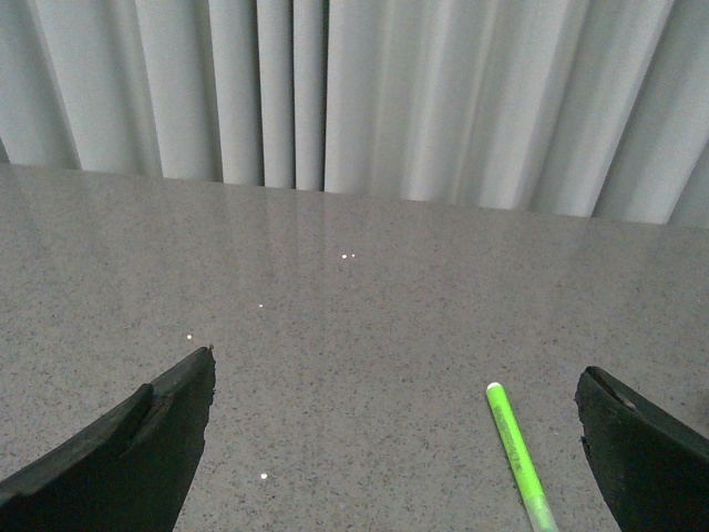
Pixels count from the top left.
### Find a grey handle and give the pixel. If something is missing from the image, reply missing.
missing

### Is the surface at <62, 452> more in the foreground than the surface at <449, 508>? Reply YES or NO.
YES.

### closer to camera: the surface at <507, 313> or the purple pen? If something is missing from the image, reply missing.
missing

